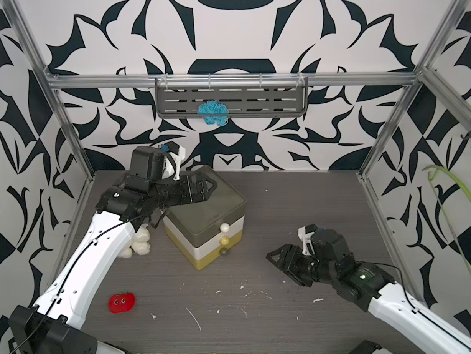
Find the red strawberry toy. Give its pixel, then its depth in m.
(122, 301), 0.847 m
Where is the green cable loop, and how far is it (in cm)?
(427, 170), 88.6 cm
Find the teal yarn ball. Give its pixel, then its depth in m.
(213, 112), 0.931 m
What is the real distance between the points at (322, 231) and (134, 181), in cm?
40.7
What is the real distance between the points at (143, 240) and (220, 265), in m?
0.263
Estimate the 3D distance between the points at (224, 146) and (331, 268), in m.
0.718
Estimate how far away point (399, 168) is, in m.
1.056
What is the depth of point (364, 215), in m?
1.122
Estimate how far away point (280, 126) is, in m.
1.109
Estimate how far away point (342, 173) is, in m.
1.252
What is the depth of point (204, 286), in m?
0.913
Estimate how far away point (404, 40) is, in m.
0.879
